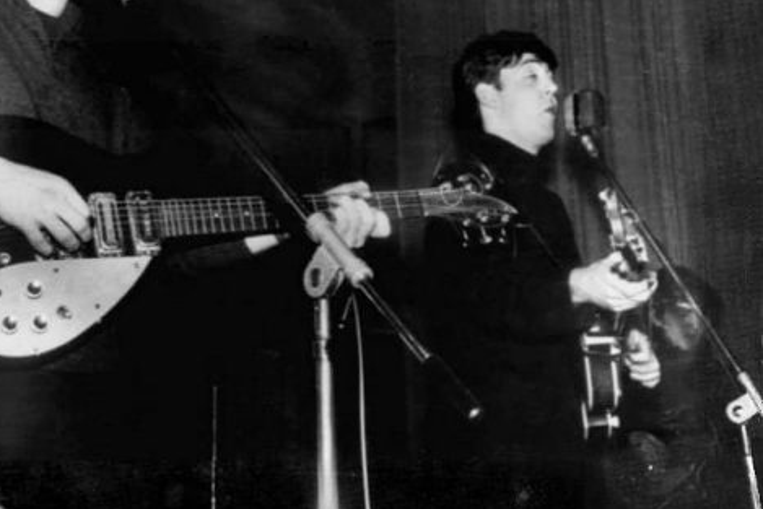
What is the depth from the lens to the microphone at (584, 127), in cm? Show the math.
Edge pixels: (590, 87), (590, 157)
Real span parallel to the image plane ~ 21.1 cm
Apparent span = 157 - 87 = 70 px
Focal length ~ 1080 px
Distance from the camera = focal length * real span / apparent span = 1080 * 21.1 / 70 = 325.5 cm
